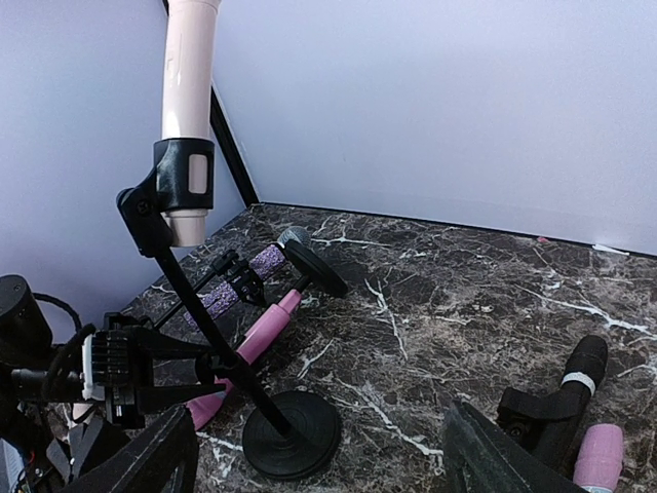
- the spot at (16, 273) range from camera: 52.9 cm
- distance the spot at (16, 273) to the spot at (31, 145): 26.0 cm
- the spot at (322, 321) vs the spot at (239, 238) closest: the spot at (322, 321)
- distance camera to the spot at (129, 97): 66.5 cm
- measured depth of the spot at (225, 78): 75.3 cm
- the spot at (31, 145) depth: 51.8 cm
- the spot at (94, 37) distance from viewpoint: 56.3 cm
